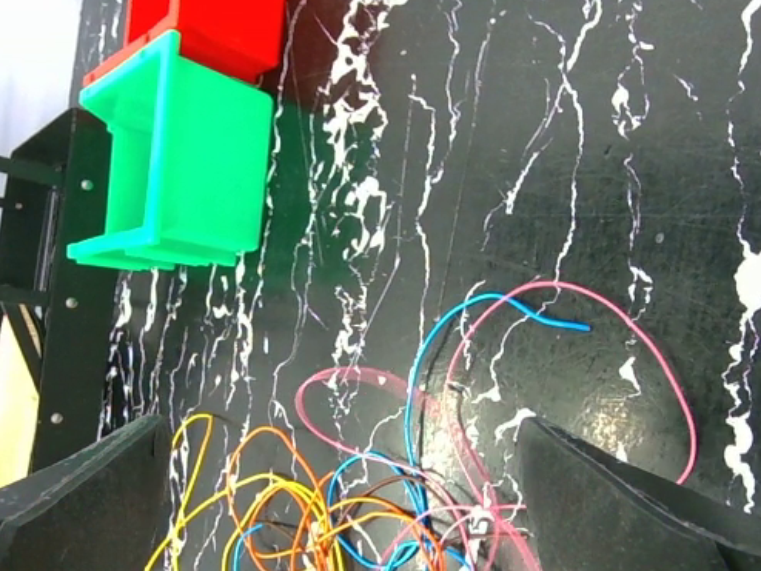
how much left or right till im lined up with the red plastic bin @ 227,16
Probably 69 mm to the left.
